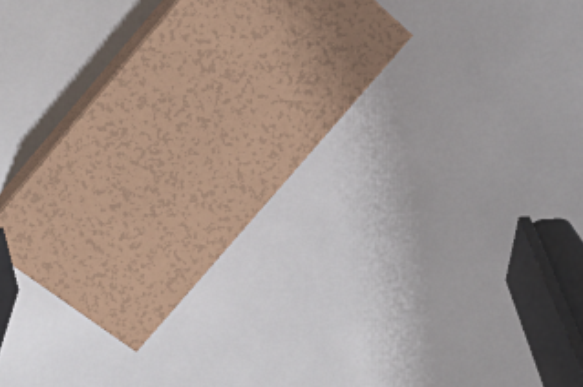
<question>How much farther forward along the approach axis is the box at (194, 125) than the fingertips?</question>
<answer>It's 9.5 cm.</answer>
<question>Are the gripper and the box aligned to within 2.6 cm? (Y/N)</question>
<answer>N</answer>
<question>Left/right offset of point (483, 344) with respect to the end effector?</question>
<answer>Probably 8.1 cm to the right.</answer>
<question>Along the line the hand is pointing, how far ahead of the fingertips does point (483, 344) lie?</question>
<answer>Approximately 11.1 cm.</answer>
